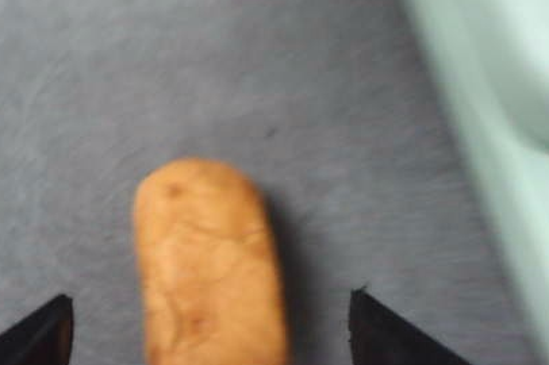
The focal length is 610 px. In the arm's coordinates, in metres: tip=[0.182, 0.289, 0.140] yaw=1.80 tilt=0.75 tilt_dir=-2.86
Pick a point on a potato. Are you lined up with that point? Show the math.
Potato: at (212, 287)
Going straight down, the gripper lands at: (221, 347)
Error right in the picture ≈ -0.003 m
Error up in the picture ≈ 0.018 m
Picture right, in the arm's axes = (cos(yaw), sin(yaw)) = (cos(1.80), sin(1.80)) = (-0.227, 0.974)
Picture up, in the arm's axes = (-sin(yaw), cos(yaw)) = (-0.974, -0.227)
Move = error right × picture right + error up × picture up = -0.003 × (-0.227, 0.974) + 0.018 × (-0.974, -0.227) = (-0.017, -0.007) m
New position = tip + move = (0.182, 0.289) + (-0.017, -0.007) = (0.165, 0.282) m
Distance to move = √((-0.017)² + (-0.007)²) = 0.018 m
Lined up (within 0.02 m)? 0.018 < 0.02, so yes
